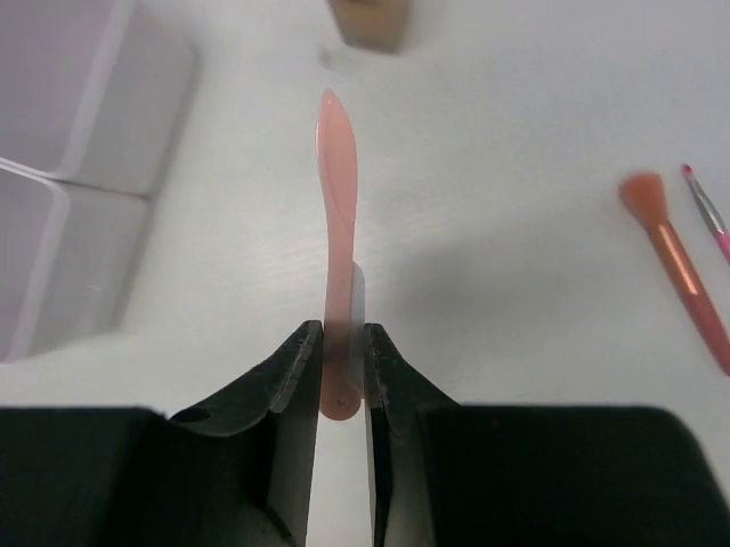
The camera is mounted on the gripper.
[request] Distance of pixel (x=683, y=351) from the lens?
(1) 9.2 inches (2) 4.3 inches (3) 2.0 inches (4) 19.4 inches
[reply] (1)
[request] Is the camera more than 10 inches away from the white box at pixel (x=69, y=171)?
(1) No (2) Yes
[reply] (1)
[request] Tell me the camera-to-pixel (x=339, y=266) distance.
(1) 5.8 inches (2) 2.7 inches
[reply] (1)
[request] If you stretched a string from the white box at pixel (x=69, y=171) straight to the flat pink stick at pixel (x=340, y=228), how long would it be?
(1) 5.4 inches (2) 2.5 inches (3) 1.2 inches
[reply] (1)
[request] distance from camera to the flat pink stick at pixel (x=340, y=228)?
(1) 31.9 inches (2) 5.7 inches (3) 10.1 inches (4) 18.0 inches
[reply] (2)
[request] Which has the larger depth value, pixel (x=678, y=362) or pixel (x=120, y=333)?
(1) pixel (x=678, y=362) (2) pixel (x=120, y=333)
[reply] (2)
